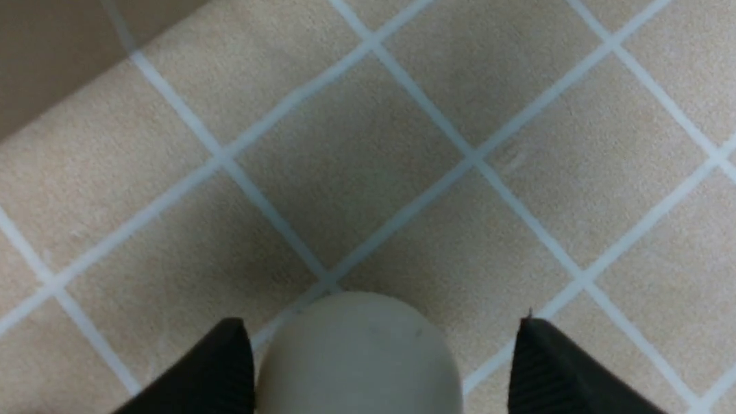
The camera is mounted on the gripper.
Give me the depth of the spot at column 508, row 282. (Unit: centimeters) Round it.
15cm.

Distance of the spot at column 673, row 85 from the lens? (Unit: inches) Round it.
6in.

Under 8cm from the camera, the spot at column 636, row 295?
No.

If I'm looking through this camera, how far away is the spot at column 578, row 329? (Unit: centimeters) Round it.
15cm.

